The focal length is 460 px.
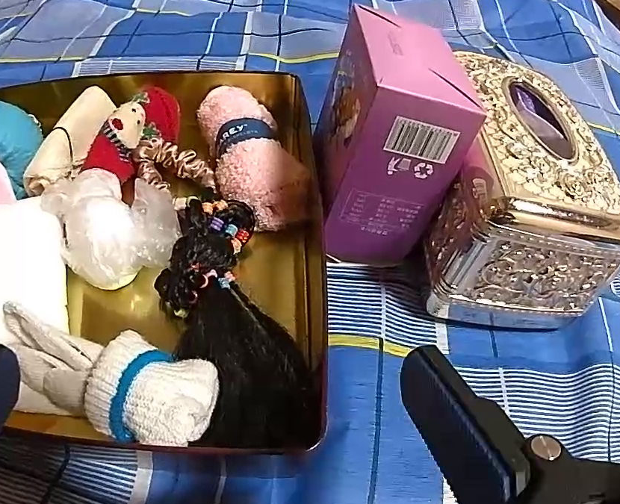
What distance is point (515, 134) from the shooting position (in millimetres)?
230

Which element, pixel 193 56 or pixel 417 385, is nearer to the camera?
pixel 417 385

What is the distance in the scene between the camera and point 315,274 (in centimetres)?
23.6

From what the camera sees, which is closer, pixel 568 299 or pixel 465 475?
pixel 465 475

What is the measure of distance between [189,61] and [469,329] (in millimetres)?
358

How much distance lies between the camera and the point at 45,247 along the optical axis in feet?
0.78

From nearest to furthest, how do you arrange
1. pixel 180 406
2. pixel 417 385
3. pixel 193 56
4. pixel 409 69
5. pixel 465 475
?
pixel 465 475 → pixel 417 385 → pixel 180 406 → pixel 409 69 → pixel 193 56

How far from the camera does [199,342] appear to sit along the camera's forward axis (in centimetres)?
21.6

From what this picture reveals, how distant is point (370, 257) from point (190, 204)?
0.370 feet

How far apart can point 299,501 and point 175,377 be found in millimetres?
86

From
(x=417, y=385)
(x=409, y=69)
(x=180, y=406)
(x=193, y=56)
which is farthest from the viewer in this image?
(x=193, y=56)

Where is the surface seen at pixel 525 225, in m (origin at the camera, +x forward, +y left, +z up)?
(0.205, -0.105, 0.010)

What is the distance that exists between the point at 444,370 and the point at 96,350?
0.16 m

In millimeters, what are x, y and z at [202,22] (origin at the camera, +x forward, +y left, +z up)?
(483, 118, 270)

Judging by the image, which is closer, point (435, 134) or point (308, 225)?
point (435, 134)

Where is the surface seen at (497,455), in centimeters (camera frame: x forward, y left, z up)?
(7.3, -3.6, -3.7)

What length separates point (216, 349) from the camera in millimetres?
212

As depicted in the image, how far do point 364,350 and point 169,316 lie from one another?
11.0 centimetres

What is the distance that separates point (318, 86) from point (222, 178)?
18.1 centimetres

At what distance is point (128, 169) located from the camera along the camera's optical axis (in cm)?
28.6

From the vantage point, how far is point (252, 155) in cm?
28.7

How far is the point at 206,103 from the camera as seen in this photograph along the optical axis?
1.093 ft

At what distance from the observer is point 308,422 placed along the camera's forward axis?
197mm
